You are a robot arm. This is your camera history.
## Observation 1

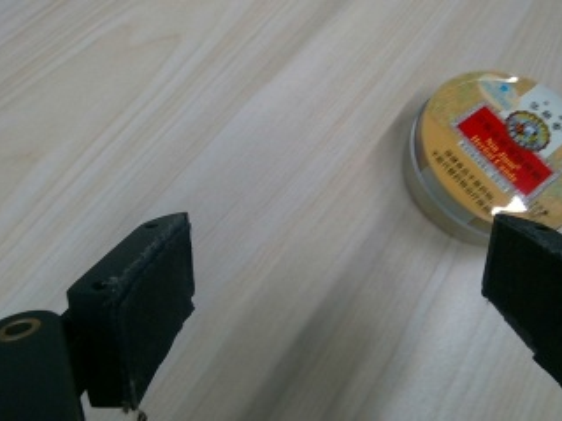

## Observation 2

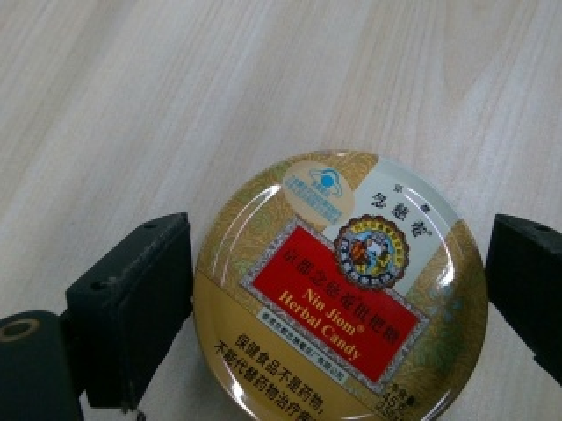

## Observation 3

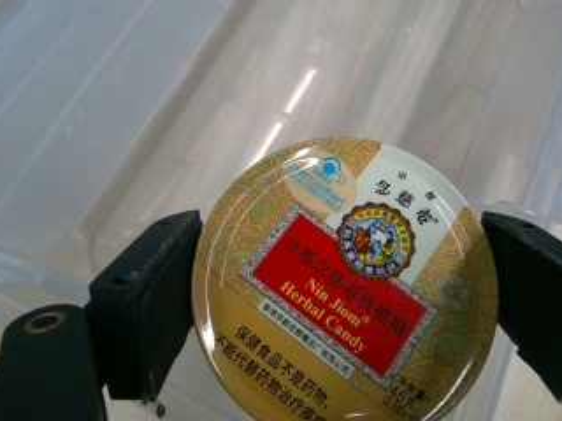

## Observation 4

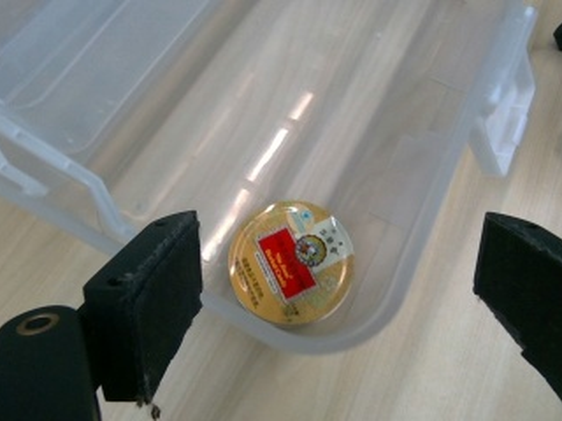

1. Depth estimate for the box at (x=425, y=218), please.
approx. 0.245 metres
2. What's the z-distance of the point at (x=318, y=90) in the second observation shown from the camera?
approx. 0.127 metres
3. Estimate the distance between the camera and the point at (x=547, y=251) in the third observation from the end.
approx. 0.071 metres
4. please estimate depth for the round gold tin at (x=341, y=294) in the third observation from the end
approx. 0.089 metres
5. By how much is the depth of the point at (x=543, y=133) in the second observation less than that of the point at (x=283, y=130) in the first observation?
0.043 metres
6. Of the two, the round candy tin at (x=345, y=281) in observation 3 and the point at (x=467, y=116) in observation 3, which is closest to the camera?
the round candy tin at (x=345, y=281) in observation 3
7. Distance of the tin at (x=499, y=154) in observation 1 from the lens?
approx. 0.138 metres
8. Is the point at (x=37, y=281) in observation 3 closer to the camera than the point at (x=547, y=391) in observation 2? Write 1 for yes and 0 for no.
0
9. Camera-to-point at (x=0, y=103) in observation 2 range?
approx. 0.128 metres
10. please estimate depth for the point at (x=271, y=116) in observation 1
approx. 0.168 metres
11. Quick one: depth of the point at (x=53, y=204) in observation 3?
approx. 0.232 metres
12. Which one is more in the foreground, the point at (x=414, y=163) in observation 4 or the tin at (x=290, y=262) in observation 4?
the tin at (x=290, y=262) in observation 4
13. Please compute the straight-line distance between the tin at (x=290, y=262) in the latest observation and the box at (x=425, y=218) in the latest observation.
approx. 0.100 metres
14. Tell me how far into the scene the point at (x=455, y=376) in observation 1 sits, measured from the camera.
approx. 0.134 metres
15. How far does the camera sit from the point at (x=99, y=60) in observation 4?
approx. 0.301 metres
